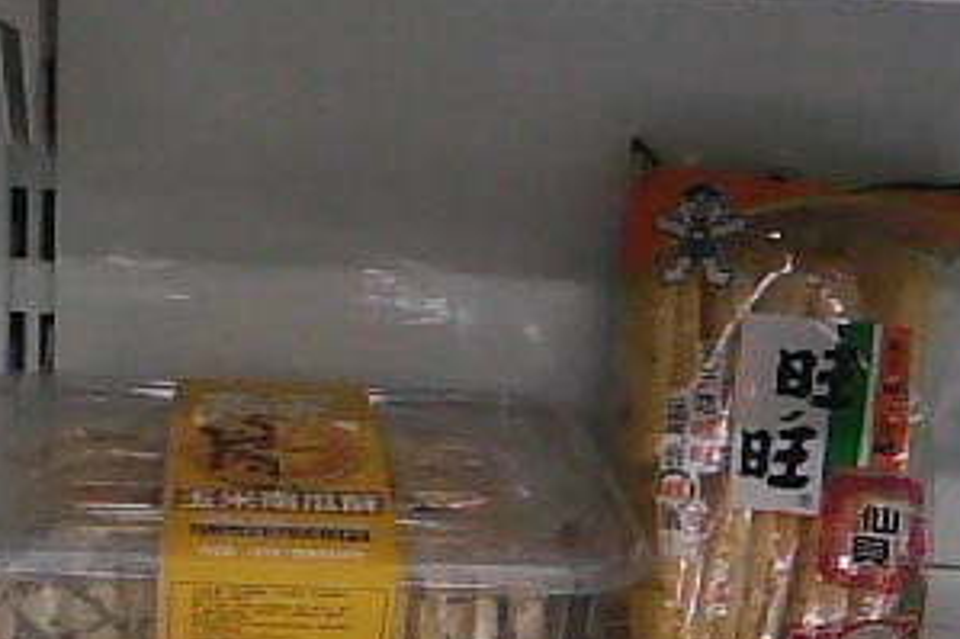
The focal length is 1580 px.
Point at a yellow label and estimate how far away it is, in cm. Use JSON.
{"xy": [284, 547], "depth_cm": 47.5}
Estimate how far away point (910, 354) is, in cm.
56.3
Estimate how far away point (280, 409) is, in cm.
57.2
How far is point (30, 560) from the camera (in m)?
0.481
